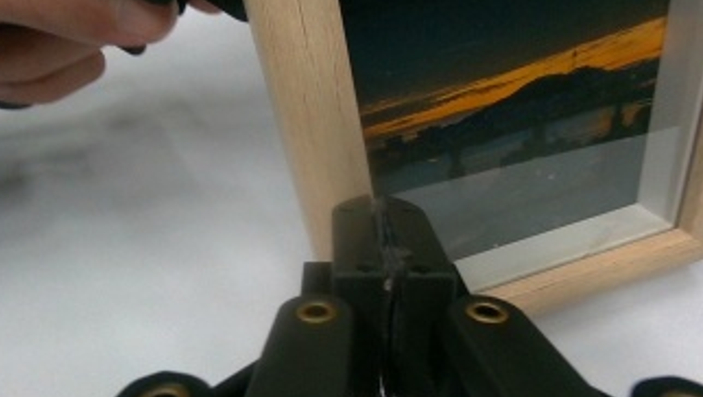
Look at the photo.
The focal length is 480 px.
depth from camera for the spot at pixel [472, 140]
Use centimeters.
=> 13.0
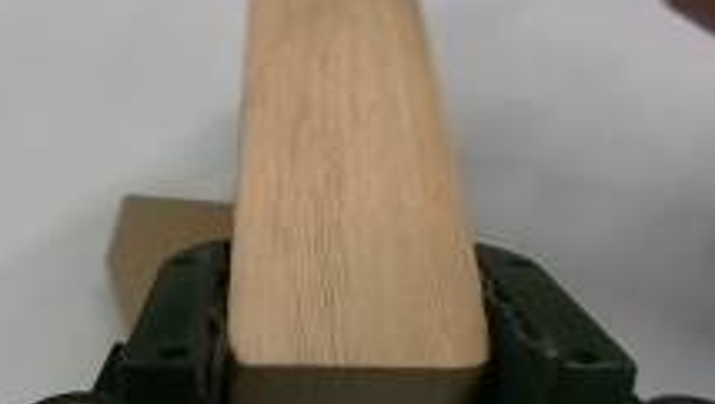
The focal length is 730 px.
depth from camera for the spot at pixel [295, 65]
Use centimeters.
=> 9.8
